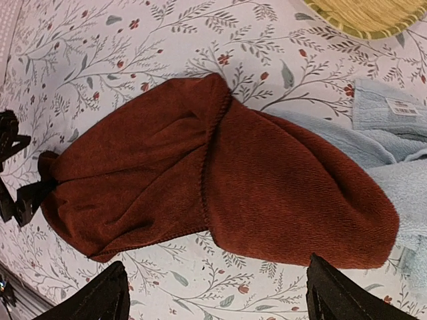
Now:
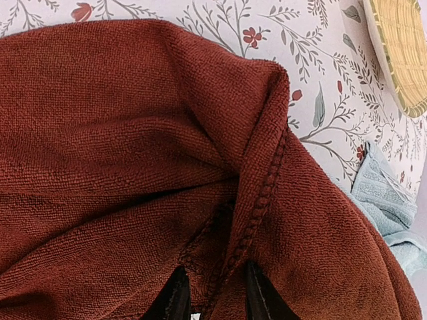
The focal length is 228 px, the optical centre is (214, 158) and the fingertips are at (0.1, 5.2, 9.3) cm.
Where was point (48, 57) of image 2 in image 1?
[135, 111]
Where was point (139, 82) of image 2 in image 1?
[173, 107]
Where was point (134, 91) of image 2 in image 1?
[173, 110]
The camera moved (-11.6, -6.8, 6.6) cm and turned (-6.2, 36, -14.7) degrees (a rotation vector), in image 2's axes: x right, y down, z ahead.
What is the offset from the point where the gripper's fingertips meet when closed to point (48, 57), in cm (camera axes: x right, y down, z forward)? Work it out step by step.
Match in image 1: (135, 111)
Lens distortion: too large to triangulate
Estimated depth: about 7.7 cm
Right of the camera: about -7.5 cm
Down from the camera: about -4.6 cm
Offset = (right, down, depth) - fingertips = (-7.5, -4.6, 7.7) - (0.1, 5.2, 9.3) = (-7.6, -9.8, -1.6) cm
Would closing now pinch that exact spot? no
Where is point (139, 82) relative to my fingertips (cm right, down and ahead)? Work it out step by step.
Match in image 1: (173, 107)
Lens distortion: noticeable, but triangulation still works here
With the camera's turn undone = (173, 107) rotated by (6.2, -36, 14.7) degrees = (1, 17)
Shift in x = 1 - 139 = -138 px
Pixels from centre = 1 - 214 = -213 px
Depth = (focal length * move right - pixels from centre * move ahead) / shift = (228 * (-11.6) - (-213) * 6.6) / (-138) = (-2644.8 - (-1405.8)) / (-138) = -1239 / (-138) = 9.0 cm
Right of the camera: about -3.2 cm
Down from the camera: about -3.2 cm
Offset = (right, down, depth) - fingertips = (-3.2, -3.2, 9.0) - (0.1, 5.2, 9.3) = (-3.3, -8.4, -0.3) cm
Would closing now pinch that exact spot? no
